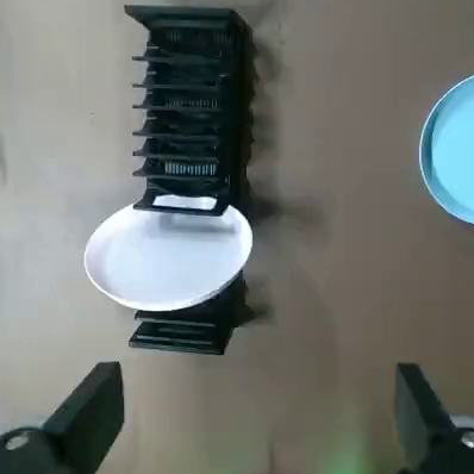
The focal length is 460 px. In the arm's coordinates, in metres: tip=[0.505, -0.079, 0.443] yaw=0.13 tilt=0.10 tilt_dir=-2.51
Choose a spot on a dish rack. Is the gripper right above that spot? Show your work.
Dish rack: at (197, 83)
Going straight down, the gripper lands at: (310, 192)
Gap right in the picture: about -0.131 m
Gap up in the picture: about 0.134 m
Picture right, in the arm's axes = (cos(yaw), sin(yaw)) = (cos(0.13), sin(0.13)) = (0.992, 0.130)
Picture up, in the arm's axes = (-sin(yaw), cos(yaw)) = (-0.130, 0.992)
Move = gap right * picture right + gap up * picture up = -0.131 * (0.992, 0.130) + 0.134 * (-0.130, 0.992) = (-0.147, 0.116) m
New position = tip + move = (0.505, -0.079) + (-0.147, 0.116) = (0.358, 0.037) m
Distance to move = sqrt((-0.147)^2 + 0.116^2) = 0.187 m
Lined up (within 0.02 m)? 0.187 >= 0.02, so no
